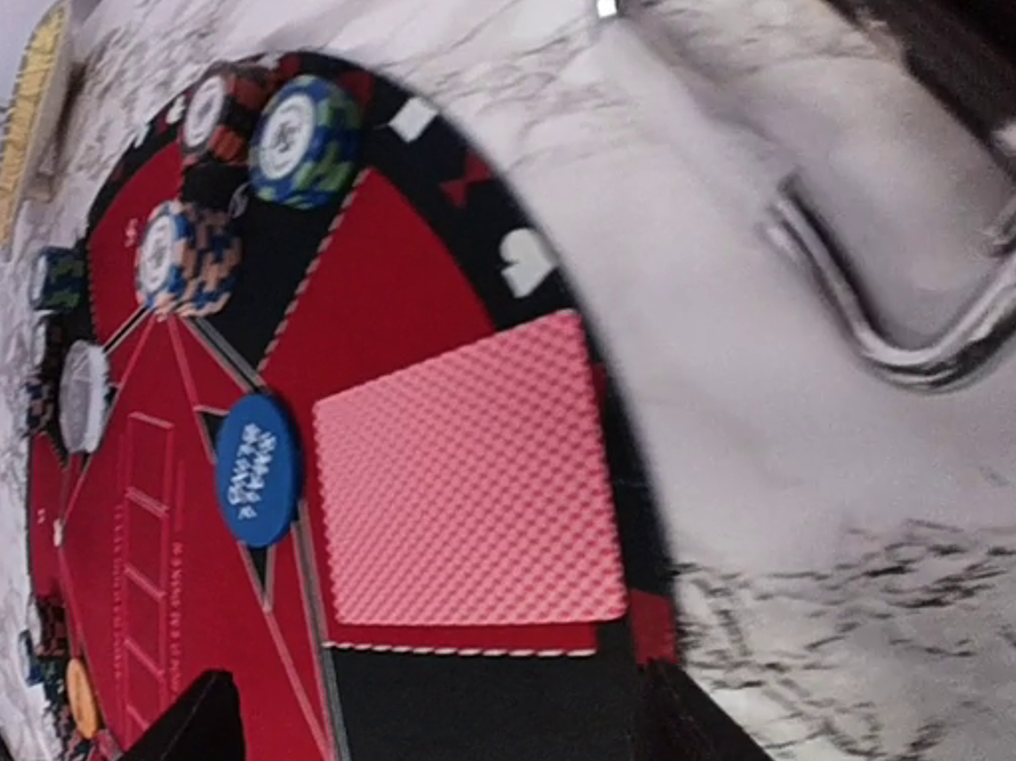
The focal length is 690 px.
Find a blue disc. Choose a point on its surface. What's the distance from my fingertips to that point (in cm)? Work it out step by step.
Where the fingertips would meet: pixel (438, 703), depth ≈ 9.4 cm
Blue disc: pixel (259, 459), depth ≈ 20.7 cm
Forward = object depth − fingertip depth = 20.7 − 9.4 = 11.3 cm
Right of the fingertips ≈ -5.4 cm
Down from the fingertips ≈ -2.0 cm
Distance = √(forward² + right² + down²) = √(11.3² + (-5.4)² + (-2.0)²) = 12.7 cm
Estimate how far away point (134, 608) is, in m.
0.283
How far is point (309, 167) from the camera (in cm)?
18.7
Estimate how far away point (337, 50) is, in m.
0.212
